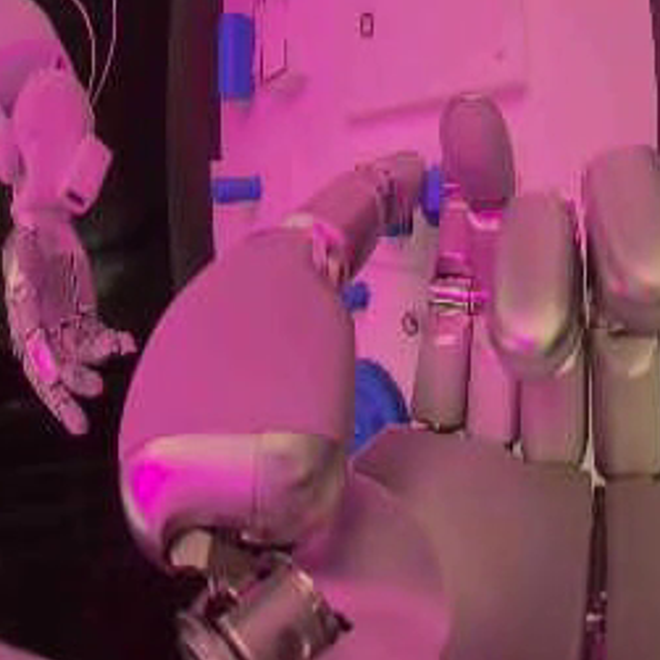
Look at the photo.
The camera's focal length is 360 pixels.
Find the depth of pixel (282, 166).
Approx. 25.4 cm
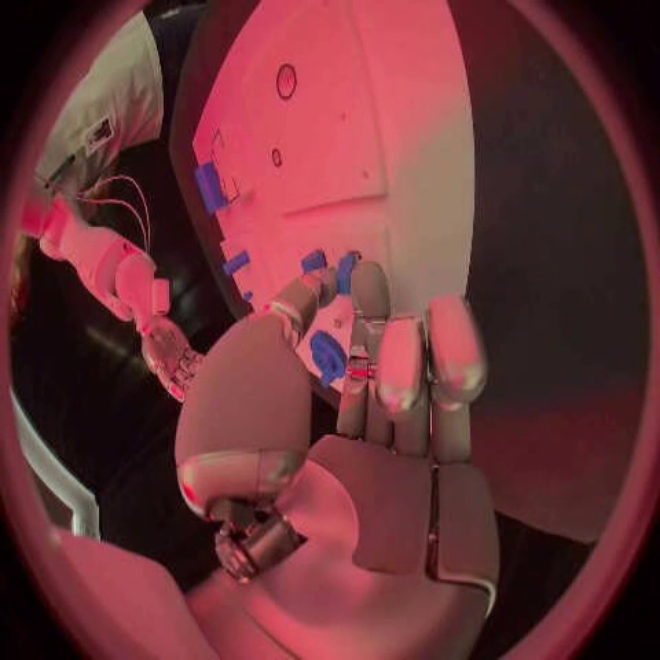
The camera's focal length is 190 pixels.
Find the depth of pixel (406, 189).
Approx. 9.3 cm
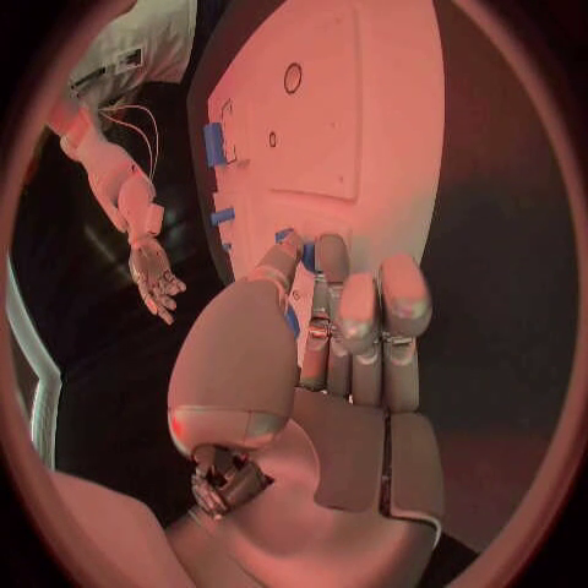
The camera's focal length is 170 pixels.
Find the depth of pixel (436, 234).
Approx. 7.7 cm
